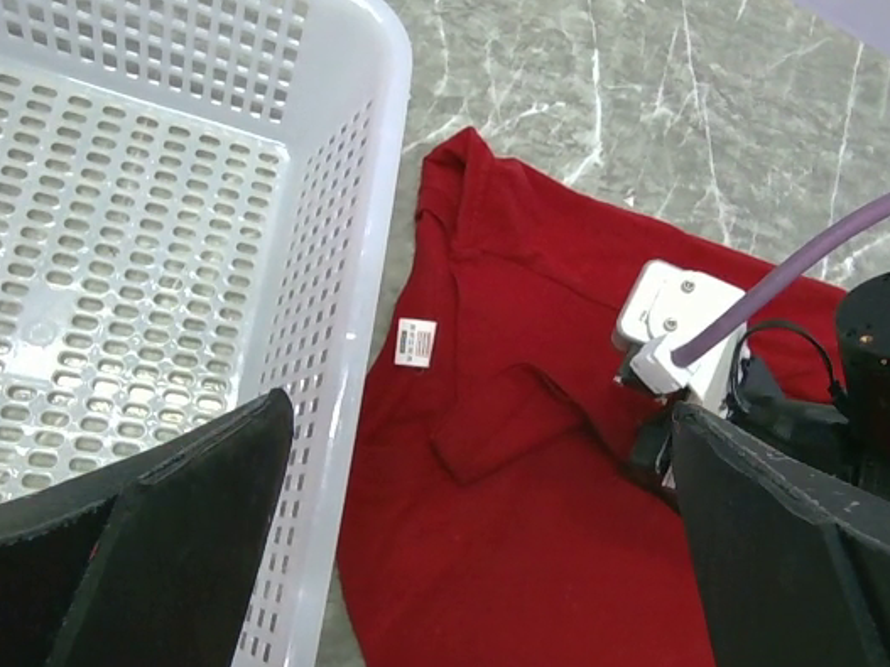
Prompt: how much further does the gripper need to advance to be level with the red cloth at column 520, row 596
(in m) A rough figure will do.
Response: 0.04 metres

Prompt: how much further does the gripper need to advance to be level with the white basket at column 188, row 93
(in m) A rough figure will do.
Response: 0.24 metres

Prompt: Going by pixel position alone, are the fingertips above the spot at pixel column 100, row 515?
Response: yes

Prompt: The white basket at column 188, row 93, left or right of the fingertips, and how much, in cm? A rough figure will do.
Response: 17 centimetres to the left

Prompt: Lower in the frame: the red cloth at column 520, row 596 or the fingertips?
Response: the red cloth at column 520, row 596

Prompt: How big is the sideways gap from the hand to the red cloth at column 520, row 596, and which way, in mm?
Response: 14 millimetres to the right

